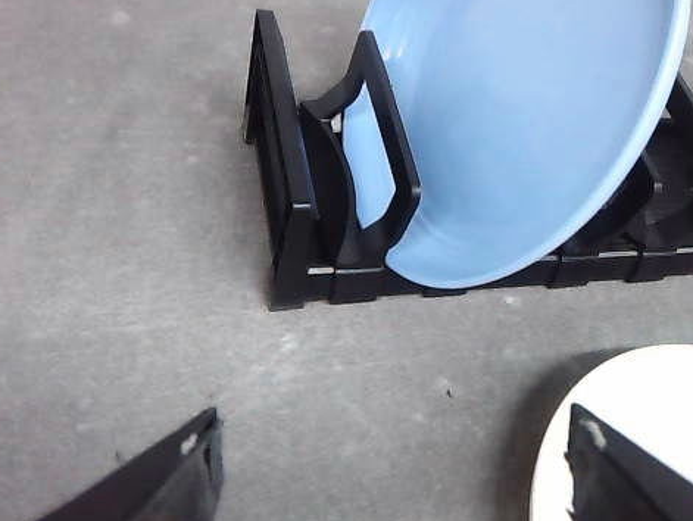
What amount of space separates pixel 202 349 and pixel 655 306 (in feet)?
0.828

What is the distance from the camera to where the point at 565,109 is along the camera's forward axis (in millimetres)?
270

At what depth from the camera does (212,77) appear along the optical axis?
0.405 metres

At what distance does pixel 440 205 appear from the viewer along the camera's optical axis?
1.091 feet

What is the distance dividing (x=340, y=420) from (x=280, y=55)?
169mm

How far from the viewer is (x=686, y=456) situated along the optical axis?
321mm

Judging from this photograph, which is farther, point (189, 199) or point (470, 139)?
point (189, 199)

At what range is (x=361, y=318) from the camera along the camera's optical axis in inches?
13.11

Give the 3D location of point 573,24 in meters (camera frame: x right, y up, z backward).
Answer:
(0.094, 0.098, -0.274)

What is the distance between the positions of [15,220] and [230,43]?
17.3 cm

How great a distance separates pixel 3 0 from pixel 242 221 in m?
0.200

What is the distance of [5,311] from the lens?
300mm

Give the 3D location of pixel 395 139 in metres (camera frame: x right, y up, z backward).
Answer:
(0.022, 0.055, -0.301)

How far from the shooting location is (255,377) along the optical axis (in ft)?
1.000

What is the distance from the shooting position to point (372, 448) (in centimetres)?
29.6

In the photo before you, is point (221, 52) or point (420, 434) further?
point (221, 52)

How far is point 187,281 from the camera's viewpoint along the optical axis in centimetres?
32.5

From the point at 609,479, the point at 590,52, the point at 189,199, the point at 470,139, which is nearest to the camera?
the point at 609,479

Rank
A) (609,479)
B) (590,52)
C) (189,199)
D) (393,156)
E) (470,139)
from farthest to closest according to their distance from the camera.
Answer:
(189,199), (470,139), (393,156), (590,52), (609,479)

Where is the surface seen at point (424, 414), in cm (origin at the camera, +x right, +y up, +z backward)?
(3.6, -7.2, -31.0)

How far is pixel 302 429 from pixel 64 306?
11.8 centimetres

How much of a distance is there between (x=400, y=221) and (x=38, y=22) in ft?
0.830

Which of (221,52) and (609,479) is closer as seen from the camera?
(609,479)
